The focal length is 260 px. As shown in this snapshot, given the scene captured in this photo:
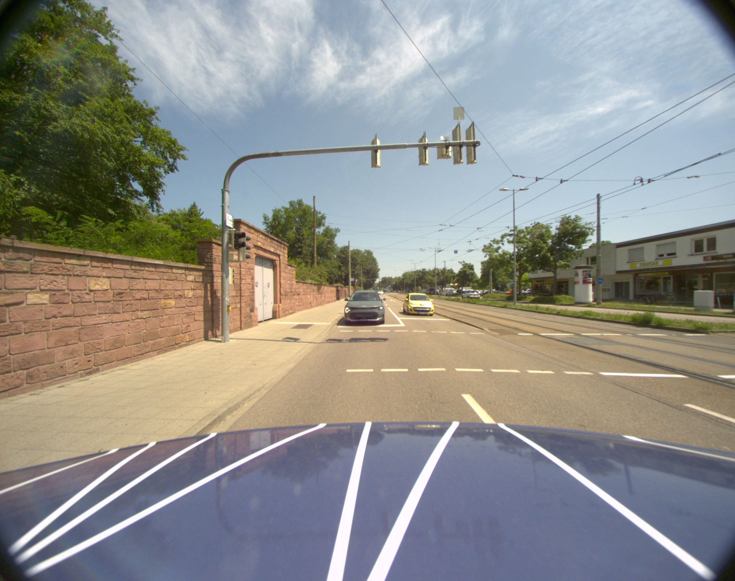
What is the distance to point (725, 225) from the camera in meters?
21.0

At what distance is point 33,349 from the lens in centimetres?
369

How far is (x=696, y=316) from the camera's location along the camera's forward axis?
17.2m

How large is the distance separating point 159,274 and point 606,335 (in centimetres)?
1419

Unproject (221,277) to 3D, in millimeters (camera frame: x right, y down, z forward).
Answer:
(-4626, -512, 8090)

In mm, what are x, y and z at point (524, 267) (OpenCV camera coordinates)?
(22477, -3730, 37370)

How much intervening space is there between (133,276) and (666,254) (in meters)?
39.8

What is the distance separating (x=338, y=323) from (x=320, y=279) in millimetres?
9738

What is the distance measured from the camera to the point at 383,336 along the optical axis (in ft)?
30.0

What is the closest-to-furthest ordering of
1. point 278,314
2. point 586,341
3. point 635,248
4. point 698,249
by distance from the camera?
point 586,341, point 278,314, point 698,249, point 635,248

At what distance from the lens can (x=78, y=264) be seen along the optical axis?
4204mm

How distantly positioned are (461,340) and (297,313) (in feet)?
34.5

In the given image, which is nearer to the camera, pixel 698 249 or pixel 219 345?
pixel 219 345

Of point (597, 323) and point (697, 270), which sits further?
point (697, 270)

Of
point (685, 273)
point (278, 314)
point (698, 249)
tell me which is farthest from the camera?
point (685, 273)

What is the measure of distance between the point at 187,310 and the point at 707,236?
37487 millimetres

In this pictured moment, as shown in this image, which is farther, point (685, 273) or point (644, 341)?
point (685, 273)

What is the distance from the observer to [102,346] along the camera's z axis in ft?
15.2

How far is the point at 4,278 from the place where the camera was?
3.40 m

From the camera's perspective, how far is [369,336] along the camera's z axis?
30.7 ft

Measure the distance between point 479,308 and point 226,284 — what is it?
69.3ft

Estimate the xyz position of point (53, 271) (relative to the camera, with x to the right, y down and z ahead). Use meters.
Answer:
(-4.80, -0.34, 3.92)

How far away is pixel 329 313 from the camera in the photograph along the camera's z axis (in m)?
16.8
